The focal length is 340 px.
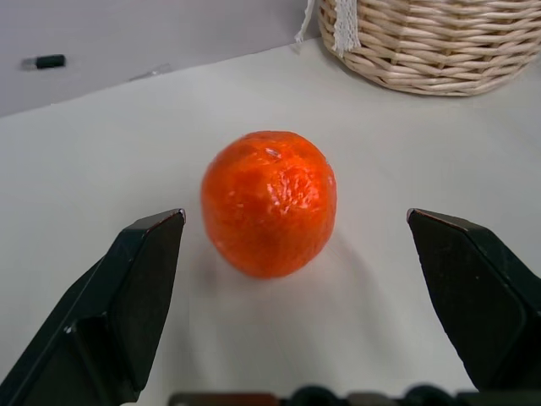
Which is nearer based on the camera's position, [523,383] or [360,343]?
[523,383]

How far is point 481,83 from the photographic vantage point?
267 mm

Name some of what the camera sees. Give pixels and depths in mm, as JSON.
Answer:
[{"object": "tangerine", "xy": [269, 204], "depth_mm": 137}]

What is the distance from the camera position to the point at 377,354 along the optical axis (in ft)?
0.512

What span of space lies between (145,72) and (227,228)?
0.231 meters

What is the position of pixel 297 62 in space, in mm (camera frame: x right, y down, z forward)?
(27, -136, 317)

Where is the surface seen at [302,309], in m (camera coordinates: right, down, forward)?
(0.017, 0.054, 0.170)

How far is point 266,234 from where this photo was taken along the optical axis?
0.469 ft

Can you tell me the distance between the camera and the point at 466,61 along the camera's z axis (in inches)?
9.74

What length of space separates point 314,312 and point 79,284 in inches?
5.00

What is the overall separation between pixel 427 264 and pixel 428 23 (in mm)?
210

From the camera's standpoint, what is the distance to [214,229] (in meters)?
0.154

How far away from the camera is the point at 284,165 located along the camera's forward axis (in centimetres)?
14.0

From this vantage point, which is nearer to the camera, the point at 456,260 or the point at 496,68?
the point at 456,260

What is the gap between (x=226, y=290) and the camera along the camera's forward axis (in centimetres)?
17.5

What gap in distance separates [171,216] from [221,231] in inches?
2.25

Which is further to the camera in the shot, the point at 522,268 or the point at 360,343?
the point at 360,343

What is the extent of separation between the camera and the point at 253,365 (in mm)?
153
